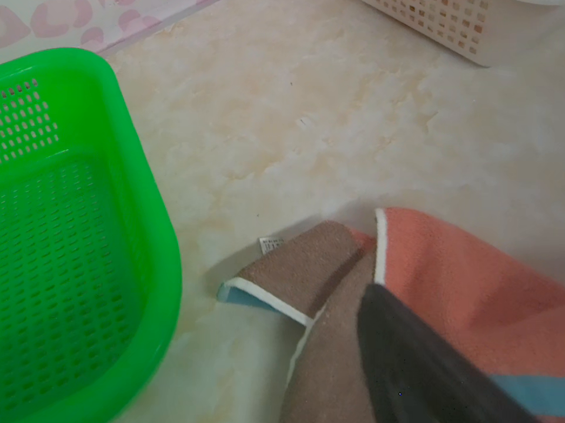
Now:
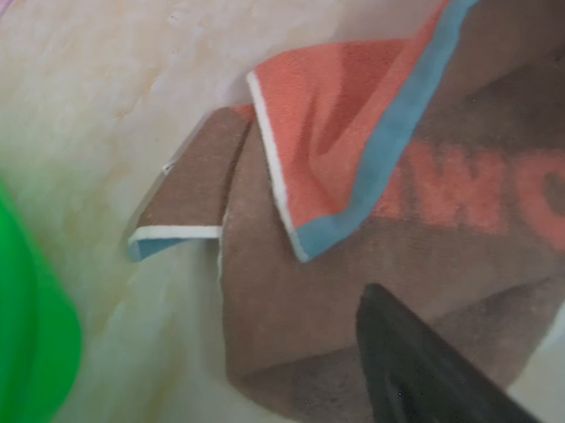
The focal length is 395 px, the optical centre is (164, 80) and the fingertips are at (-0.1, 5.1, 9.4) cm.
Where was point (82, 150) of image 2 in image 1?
[187, 187]
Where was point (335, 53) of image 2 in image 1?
[461, 240]
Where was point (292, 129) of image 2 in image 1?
[403, 278]
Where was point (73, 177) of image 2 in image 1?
[173, 206]
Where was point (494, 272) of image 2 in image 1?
out of view
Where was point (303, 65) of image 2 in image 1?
[430, 231]
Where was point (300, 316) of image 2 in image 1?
out of view
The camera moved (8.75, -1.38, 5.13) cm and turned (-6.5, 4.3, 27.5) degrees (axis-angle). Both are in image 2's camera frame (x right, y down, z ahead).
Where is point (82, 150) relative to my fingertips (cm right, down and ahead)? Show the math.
Match in image 1: (187, 187)
Lens distortion: small
Without the rotation = (187, 187) rotated by (6.5, -4.3, -27.5) degrees = (193, 126)
Parallax in x = 193 - 82 = 111 px
Pixels from centre = 193 - 164 = 29 px
Depth = (focal length × move right - pixels from centre × move ahead) / parallax = (395 × 8.75 - 29 × 5.13) / 111 = (3456.25 - 148.77) / 111 = 3307.48 / 111 = 29.8 cm
Right of the camera ≈ -6.2 cm
Down from the camera ≈ 4.9 cm
Offset = (right, down, depth) - fingertips = (-6.2, 4.9, 29.8) - (-0.1, 5.1, 9.4) = (-6.1, -0.2, 20.4) cm
Between the fingers? no
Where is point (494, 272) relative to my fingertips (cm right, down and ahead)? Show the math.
Match in image 1: out of view, so can't triangulate
Depth ≈ 15.2 cm
Right of the camera ≈ 12.8 cm
Down from the camera ≈ 6.9 cm
Offset = (right, down, depth) - fingertips = (12.8, 6.9, 15.2) - (-0.1, 5.1, 9.4) = (12.9, 1.8, 5.8) cm
Between the fingers? no
